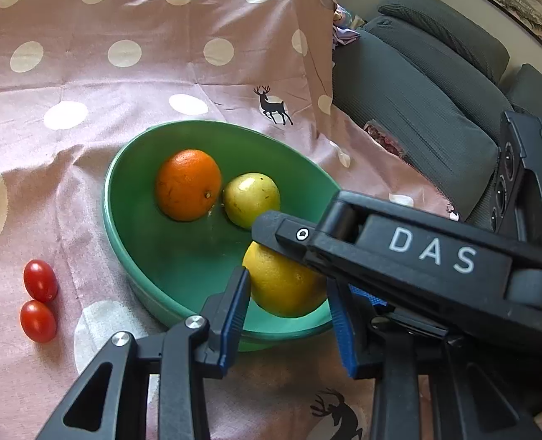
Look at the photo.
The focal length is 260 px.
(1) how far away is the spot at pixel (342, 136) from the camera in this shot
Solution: roughly 22.9in
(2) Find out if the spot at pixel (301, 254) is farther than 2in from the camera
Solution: yes
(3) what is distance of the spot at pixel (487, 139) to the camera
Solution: roughly 21.0in
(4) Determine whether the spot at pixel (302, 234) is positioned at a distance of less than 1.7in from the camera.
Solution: no
